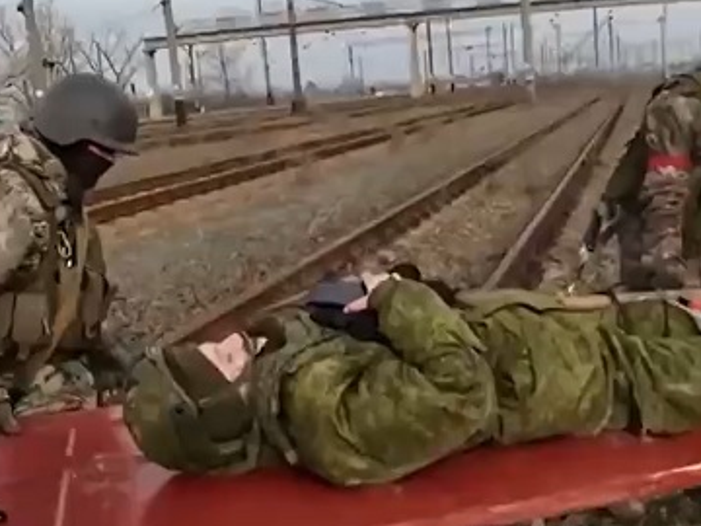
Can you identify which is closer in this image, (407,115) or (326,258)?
(326,258)

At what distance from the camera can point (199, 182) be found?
57.1 ft

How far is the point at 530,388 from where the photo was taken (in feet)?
9.83

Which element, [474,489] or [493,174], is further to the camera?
[493,174]

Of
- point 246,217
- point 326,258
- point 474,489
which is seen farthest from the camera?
point 246,217

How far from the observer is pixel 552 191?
46.8 ft

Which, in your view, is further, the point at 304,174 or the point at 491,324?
the point at 304,174

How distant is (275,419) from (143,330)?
5544mm

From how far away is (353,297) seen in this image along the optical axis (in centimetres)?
320

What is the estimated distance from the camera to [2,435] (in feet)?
11.8

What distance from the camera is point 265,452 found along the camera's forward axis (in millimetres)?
3012

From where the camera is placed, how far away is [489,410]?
9.59 ft

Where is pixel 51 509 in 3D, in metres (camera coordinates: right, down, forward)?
(-0.68, 0.56, 2.94)

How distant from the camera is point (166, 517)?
9.16 feet

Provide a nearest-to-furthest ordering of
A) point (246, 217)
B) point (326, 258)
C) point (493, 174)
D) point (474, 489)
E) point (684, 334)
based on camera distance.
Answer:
1. point (474, 489)
2. point (684, 334)
3. point (326, 258)
4. point (246, 217)
5. point (493, 174)

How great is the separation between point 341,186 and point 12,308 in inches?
521

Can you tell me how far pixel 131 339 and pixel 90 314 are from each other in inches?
146

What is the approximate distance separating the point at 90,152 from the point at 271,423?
1.53m

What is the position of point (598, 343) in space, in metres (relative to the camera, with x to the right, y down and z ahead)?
(0.63, 0.20, 3.12)

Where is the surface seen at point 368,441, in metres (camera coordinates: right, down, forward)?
(0.04, 0.40, 2.81)

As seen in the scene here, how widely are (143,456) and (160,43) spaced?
61.4 meters

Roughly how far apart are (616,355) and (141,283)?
24.1 feet

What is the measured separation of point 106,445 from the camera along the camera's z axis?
337 cm
